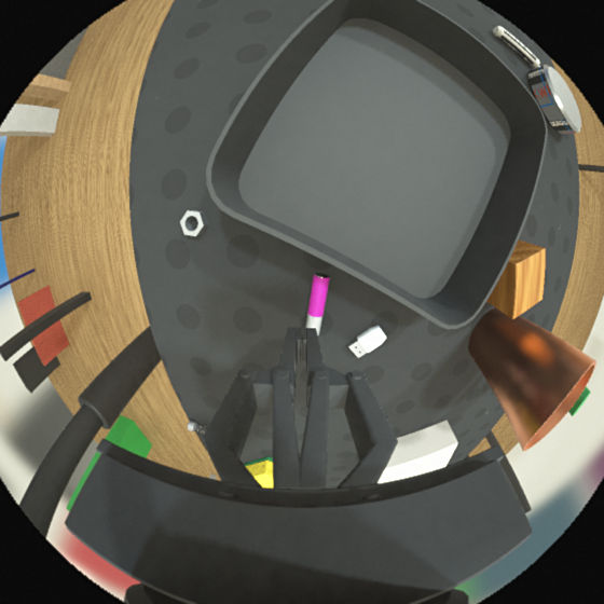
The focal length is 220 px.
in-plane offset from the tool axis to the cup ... 0.154 meters right / 0.009 meters down
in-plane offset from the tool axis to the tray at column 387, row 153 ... 0.054 meters right / 0.116 meters up
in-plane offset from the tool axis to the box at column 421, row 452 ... 0.145 meters right / 0.172 meters down
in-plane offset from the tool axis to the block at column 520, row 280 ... 0.148 meters right / 0.047 meters up
